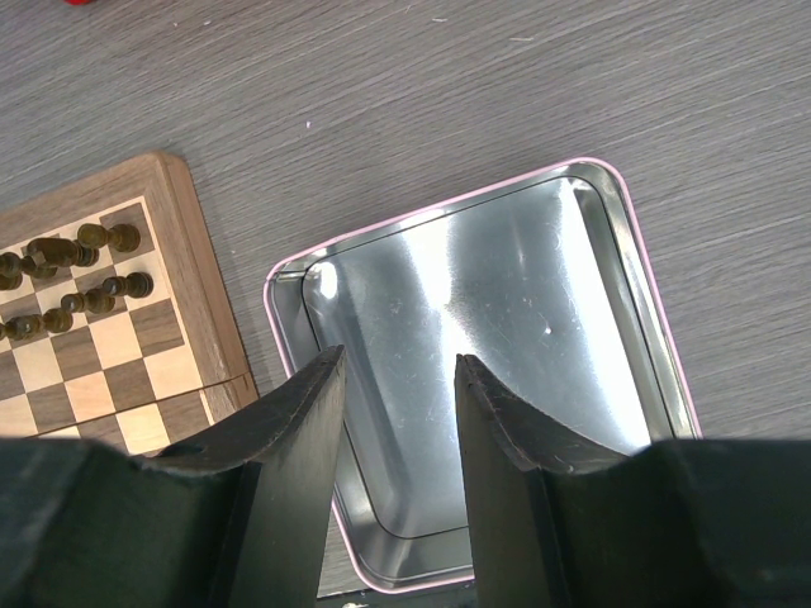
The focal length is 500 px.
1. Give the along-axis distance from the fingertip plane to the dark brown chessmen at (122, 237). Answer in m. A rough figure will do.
approximately 0.13m
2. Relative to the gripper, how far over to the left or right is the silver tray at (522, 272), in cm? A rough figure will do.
right 7cm
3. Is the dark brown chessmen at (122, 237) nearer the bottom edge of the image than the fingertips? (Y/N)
N
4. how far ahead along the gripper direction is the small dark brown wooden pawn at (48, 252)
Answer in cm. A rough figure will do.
approximately 12cm
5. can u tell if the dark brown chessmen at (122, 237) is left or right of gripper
left
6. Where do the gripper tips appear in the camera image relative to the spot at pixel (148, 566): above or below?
above
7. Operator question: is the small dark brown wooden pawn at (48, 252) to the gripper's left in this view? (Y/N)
Y
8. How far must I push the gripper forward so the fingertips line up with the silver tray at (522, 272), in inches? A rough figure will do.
approximately 4in
